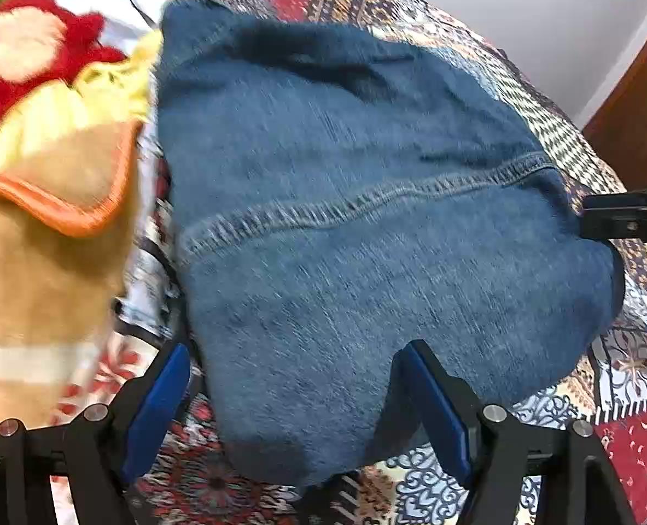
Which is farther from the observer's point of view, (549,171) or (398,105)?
(398,105)

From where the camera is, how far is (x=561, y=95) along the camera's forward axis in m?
1.58

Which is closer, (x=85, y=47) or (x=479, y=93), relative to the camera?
(x=479, y=93)

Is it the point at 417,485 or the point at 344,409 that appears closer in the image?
the point at 344,409

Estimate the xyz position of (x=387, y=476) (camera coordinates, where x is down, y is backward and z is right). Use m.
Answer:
(0.118, -0.157, 0.038)

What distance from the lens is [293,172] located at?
16.6 cm

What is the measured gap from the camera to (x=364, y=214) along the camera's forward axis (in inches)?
6.17

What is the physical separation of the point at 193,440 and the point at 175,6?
0.30 meters

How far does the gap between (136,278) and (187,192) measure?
0.06m

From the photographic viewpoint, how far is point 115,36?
0.40 meters

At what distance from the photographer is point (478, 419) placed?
7.1cm

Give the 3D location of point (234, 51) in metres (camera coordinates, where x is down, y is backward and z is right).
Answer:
(-0.141, -0.187, -0.057)

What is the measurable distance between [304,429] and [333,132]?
158mm

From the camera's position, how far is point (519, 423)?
0.216ft

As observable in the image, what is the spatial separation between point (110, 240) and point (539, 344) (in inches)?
8.41

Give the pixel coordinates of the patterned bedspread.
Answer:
(633, 429)

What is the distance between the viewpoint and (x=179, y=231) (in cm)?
15.3

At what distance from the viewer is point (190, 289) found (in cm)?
14.1

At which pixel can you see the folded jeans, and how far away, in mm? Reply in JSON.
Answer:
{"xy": [349, 212], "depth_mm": 157}
